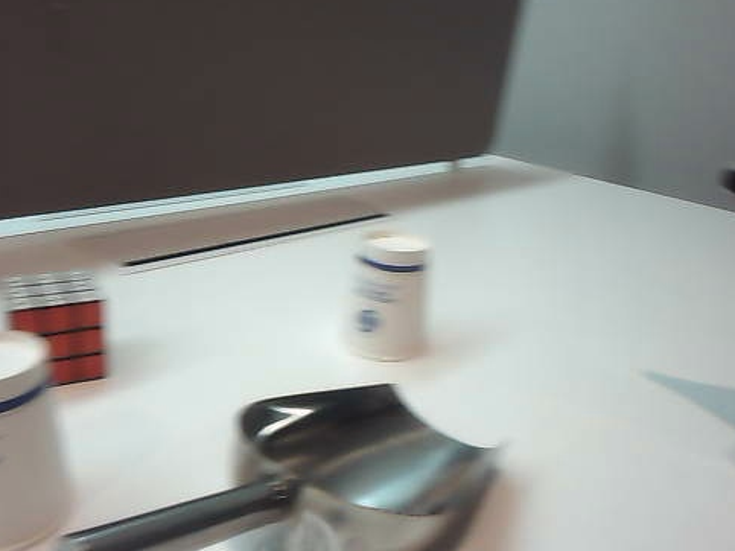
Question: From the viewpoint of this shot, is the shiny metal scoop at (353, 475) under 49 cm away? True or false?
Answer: True

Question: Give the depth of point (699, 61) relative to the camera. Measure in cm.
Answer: 109.7 cm

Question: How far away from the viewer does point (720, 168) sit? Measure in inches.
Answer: 43.6 in

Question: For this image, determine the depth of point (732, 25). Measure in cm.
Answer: 105.8 cm

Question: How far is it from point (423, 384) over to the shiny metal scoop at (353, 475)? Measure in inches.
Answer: 5.4 in

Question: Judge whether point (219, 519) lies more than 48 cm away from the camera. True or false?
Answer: False

